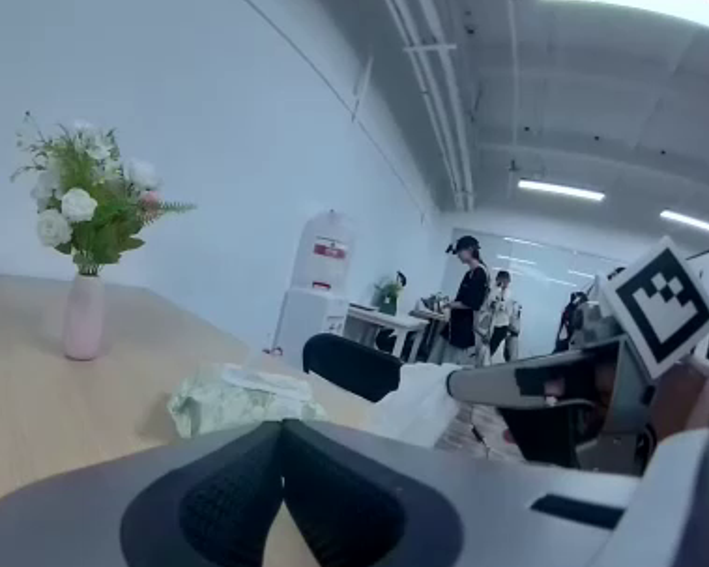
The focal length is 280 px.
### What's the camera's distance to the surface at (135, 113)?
Around 25.7 inches.

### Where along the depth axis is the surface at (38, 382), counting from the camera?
The camera is 7.1 inches from the surface at (38, 382).

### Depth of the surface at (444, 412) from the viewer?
8.3 inches.

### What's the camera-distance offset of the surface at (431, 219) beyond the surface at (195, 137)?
140.3 inches, approximately.

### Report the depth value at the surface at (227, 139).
It's about 40.0 inches away.

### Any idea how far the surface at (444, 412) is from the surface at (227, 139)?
That's roughly 48.0 inches.

